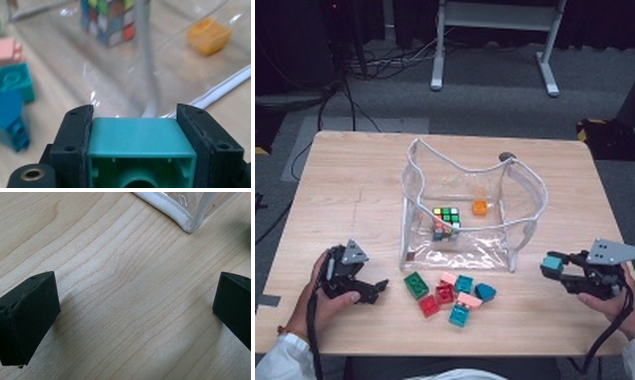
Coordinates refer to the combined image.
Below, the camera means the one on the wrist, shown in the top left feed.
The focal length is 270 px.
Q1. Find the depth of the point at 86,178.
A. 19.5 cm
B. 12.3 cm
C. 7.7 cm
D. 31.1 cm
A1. C.

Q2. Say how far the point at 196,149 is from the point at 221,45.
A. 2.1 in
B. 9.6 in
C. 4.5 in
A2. B.

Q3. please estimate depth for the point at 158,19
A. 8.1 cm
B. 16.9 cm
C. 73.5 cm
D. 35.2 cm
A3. D.

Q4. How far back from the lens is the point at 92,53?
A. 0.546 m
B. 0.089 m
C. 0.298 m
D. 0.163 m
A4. C.

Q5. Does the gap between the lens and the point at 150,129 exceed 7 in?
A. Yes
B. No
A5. B.

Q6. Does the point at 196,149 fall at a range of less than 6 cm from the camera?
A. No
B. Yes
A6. A.

